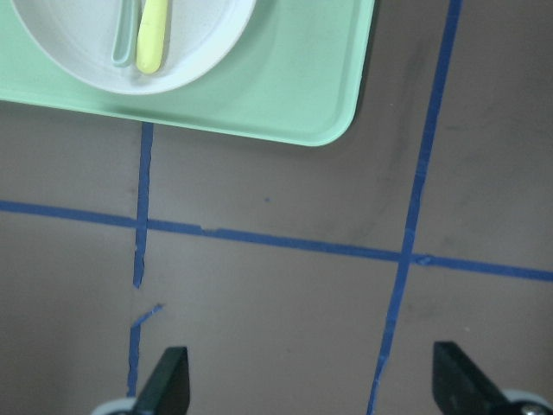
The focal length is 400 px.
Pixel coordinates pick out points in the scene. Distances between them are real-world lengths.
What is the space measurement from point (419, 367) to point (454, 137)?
0.729ft

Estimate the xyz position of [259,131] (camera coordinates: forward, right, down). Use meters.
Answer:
(0.340, -0.015, -0.065)

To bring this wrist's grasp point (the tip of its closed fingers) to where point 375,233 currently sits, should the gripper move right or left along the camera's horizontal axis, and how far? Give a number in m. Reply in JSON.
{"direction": "right", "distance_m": 0.076}

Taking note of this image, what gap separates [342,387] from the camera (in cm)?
39.8

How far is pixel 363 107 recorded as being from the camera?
1.108 feet

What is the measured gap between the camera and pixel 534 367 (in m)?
0.386

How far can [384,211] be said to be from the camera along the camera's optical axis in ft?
1.172

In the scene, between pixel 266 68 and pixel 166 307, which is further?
pixel 166 307

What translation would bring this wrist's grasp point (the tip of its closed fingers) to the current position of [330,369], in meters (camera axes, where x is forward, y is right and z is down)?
(0.234, 0.040, 0.100)

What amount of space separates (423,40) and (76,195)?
0.328 metres

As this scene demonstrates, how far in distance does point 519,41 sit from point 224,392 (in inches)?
16.30

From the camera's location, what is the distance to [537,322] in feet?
1.234

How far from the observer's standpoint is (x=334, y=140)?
0.344m

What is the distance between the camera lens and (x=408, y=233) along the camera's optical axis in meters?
0.361

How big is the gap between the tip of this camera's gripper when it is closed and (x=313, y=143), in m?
0.203

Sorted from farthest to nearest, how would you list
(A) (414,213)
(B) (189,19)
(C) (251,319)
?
(C) (251,319) → (A) (414,213) → (B) (189,19)

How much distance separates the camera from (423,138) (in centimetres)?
34.2

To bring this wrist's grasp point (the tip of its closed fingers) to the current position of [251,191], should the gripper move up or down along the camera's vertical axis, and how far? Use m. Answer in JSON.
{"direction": "up", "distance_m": 0.073}

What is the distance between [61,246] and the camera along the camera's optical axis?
0.374 m

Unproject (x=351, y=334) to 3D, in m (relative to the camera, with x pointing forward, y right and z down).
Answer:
(0.385, 0.070, 0.120)

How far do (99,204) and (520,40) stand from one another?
38.4cm

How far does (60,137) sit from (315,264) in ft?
0.832

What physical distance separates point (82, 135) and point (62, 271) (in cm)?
13.2

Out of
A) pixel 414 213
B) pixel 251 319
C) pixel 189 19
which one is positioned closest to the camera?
pixel 189 19

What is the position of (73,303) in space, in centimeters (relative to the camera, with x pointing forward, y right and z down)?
(38.7, -19.8, 9.1)

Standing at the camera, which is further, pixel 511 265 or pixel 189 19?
pixel 511 265

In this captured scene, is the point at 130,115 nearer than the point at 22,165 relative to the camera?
Yes
